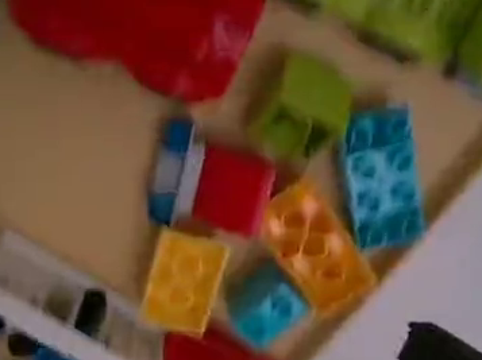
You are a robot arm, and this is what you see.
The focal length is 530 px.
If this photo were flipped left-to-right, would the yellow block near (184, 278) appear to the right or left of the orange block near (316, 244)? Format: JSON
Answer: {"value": "right"}
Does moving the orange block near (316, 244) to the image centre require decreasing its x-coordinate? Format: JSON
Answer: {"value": "yes"}
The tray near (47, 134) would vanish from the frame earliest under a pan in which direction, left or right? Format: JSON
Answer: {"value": "right"}
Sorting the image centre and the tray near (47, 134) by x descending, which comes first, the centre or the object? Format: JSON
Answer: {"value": "the centre"}
